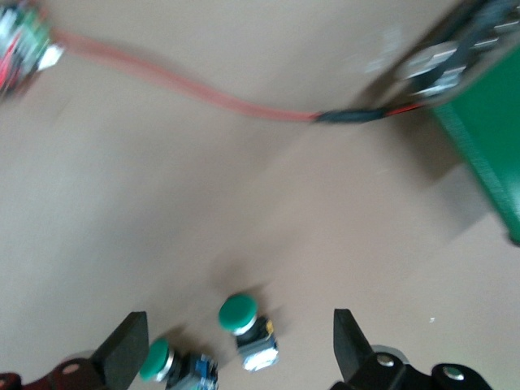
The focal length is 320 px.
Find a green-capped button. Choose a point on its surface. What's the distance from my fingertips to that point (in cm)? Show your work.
Where the fingertips would meet: pixel (242, 317), depth ≈ 16.4 cm
Green-capped button: pixel (239, 310), depth ≈ 29.9 cm
Ahead = object depth - fingertip depth = 29.9 - 16.4 = 13.5 cm
Right of the fingertips ≈ -1.2 cm
Down from the fingertips ≈ 4.5 cm
Total distance = √(ahead² + right² + down²) = √(13.5² + (-1.2)² + 4.5²) = 14.3 cm
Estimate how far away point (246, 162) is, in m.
0.264
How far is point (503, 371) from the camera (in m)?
0.425
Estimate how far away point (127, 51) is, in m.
0.221
